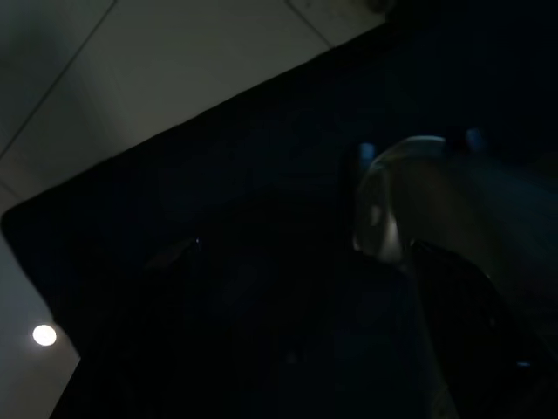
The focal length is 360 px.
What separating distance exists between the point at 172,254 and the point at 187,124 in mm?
564

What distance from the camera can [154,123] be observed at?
0.610 metres

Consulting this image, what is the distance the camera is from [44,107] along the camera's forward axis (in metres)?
0.628

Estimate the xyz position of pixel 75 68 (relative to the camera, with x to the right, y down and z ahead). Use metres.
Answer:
(-0.364, -0.246, 0.614)

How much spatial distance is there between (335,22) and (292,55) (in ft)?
0.278

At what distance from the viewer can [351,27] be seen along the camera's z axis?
561mm

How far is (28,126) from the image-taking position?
2.081ft

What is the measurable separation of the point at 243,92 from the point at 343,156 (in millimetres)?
198

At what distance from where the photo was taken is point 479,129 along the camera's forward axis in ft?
1.833

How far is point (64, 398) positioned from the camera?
0.211 ft

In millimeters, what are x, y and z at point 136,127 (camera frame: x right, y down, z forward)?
(-256, -141, 615)

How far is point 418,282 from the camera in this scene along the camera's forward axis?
0.339ft

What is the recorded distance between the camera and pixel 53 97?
24.57 inches

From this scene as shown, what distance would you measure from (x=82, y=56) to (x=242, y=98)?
0.294 metres
